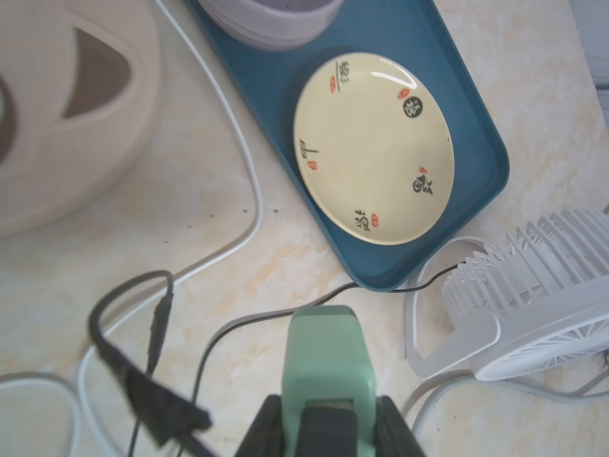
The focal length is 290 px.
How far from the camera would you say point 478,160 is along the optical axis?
295 mm

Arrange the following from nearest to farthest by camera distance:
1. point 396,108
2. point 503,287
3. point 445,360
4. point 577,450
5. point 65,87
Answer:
point 65,87 < point 503,287 < point 445,360 < point 396,108 < point 577,450

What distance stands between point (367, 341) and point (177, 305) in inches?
5.76

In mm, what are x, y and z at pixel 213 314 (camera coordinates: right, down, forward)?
(-61, 54, 196)

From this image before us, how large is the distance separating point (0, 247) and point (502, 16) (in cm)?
50.9

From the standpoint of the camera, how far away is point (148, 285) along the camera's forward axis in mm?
184

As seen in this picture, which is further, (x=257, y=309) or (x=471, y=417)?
(x=471, y=417)

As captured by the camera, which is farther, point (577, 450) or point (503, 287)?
point (577, 450)

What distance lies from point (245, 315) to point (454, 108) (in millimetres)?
273

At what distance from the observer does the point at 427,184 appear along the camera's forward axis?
0.848 ft

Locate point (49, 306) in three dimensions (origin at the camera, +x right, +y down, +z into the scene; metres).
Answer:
(-0.143, 0.041, 0.166)

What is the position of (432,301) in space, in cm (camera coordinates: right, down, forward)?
(11.6, 6.2, 25.7)

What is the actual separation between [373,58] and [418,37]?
83mm

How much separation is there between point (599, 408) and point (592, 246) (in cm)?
30.4

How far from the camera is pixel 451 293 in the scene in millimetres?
226

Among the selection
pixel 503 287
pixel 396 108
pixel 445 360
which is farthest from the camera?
pixel 396 108

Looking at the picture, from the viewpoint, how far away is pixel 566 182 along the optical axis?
351mm

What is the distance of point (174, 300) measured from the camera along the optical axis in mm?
188

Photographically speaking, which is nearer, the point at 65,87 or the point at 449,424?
the point at 65,87

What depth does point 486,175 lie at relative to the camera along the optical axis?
0.975 feet

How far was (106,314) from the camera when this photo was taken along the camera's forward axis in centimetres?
17.5

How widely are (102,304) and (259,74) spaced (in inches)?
7.04

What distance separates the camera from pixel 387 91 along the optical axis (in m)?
0.24
